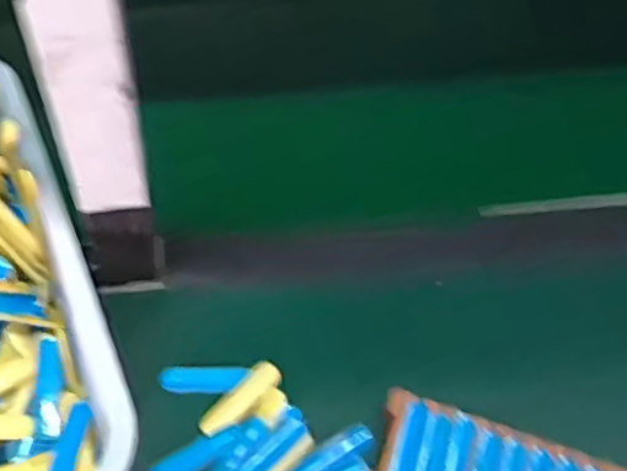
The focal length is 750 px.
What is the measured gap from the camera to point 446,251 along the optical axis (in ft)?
1.866

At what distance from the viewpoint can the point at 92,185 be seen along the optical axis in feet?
1.384

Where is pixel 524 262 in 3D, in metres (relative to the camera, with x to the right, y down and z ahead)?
(0.145, 0.020, 0.545)

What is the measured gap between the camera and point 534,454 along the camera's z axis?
0.471 m

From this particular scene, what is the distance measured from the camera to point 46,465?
414 millimetres

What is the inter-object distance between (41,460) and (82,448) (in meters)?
0.027

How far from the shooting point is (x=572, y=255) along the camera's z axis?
534mm

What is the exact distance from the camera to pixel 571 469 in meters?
0.467

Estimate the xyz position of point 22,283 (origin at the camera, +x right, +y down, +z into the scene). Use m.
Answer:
(-0.183, 0.030, 0.455)

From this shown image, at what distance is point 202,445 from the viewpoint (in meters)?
0.466

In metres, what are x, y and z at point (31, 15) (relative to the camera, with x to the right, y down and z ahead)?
(-0.126, -0.097, 0.325)

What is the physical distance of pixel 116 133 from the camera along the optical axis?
391 millimetres

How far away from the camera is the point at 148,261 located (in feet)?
1.733
